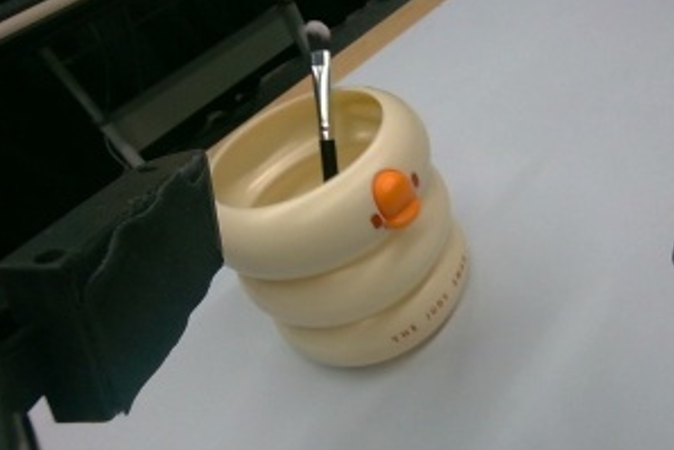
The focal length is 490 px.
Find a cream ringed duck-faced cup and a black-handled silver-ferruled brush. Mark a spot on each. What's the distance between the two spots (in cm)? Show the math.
Cream ringed duck-faced cup: pixel (340, 249), depth ≈ 17.5 cm
Black-handled silver-ferruled brush: pixel (322, 109), depth ≈ 22.4 cm
Difference in the image plane ≈ 6.0 cm
Depth difference = 22.4 - 17.5 = 4.9 cm
Straight-line distance = √(difference in the image plane² + depth difference²) = √(6.0² + 4.9²) = 7.7 cm
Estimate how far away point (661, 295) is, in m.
0.21
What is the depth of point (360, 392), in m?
0.22
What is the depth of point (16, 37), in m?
0.88
